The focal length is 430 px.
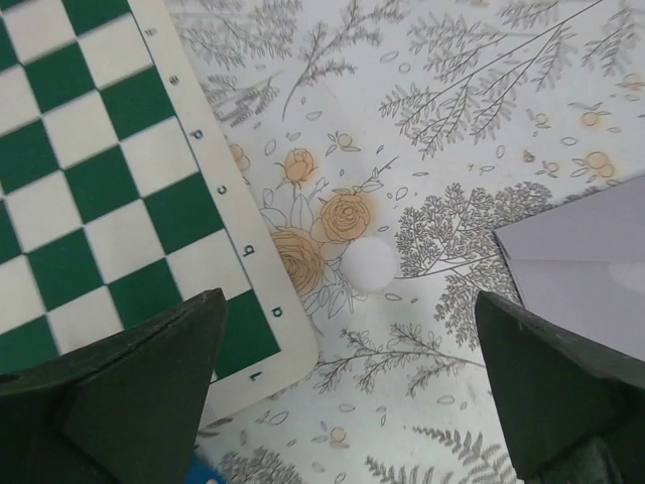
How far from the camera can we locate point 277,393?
9.03 inches

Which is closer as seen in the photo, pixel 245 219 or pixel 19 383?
pixel 19 383

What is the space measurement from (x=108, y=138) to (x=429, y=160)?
0.187m

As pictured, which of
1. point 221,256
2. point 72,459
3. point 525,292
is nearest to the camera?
point 72,459

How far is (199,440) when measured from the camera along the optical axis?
231 mm

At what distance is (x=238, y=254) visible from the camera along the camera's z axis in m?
0.242

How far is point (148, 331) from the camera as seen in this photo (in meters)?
0.107

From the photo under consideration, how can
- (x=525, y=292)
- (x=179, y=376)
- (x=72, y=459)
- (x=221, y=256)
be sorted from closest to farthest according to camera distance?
(x=72, y=459)
(x=179, y=376)
(x=525, y=292)
(x=221, y=256)

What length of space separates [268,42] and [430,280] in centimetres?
16.8

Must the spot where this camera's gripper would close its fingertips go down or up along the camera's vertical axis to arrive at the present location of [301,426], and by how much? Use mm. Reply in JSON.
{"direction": "down", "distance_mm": 75}

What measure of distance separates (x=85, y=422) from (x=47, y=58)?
275 millimetres

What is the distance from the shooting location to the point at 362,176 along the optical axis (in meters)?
0.241

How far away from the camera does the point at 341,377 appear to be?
0.743ft

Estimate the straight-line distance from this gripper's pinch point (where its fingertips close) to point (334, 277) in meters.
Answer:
0.086

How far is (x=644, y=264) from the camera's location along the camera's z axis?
21.4 cm

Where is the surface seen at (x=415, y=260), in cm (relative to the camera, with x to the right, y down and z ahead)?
(5.0, 1.0, 23.1)

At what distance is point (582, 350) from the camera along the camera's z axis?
8.8cm

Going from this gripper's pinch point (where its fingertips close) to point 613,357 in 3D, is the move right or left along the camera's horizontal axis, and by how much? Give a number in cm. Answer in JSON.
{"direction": "right", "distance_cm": 5.1}

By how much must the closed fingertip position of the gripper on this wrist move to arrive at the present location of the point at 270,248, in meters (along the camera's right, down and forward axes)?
(-0.036, -0.017, 0.091)

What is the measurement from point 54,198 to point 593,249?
30.1cm

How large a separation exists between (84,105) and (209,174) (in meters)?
0.090

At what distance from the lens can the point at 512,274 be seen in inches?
8.70

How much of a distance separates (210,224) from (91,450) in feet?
0.577

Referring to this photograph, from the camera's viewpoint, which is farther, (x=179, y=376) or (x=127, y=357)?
(x=179, y=376)

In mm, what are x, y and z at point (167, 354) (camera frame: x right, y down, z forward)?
(-37, 27, 107)

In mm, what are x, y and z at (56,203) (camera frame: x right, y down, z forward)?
(-153, -22, 260)

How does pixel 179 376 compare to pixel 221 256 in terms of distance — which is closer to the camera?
pixel 179 376
